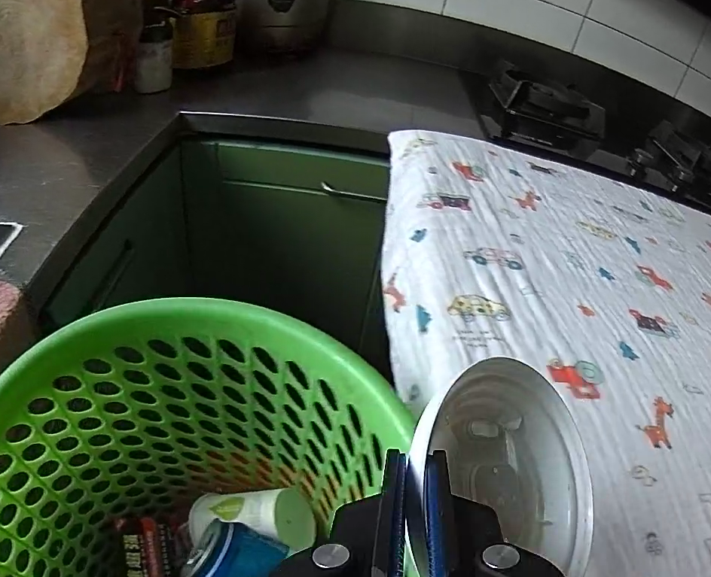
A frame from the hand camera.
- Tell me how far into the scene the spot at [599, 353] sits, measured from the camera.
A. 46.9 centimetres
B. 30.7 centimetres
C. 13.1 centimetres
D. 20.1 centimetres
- B
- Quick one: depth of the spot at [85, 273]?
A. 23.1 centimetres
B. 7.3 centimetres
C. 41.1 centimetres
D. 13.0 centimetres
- C
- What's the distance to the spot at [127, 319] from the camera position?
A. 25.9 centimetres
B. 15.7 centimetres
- A
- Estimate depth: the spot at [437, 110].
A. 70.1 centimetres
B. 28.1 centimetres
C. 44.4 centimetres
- A
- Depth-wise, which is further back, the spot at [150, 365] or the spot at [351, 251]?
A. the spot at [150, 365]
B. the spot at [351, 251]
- B
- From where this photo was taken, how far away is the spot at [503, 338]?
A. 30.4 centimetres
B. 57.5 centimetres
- A
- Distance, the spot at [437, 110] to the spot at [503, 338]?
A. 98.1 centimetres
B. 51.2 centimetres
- B
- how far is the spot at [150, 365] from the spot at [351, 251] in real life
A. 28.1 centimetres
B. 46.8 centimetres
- B
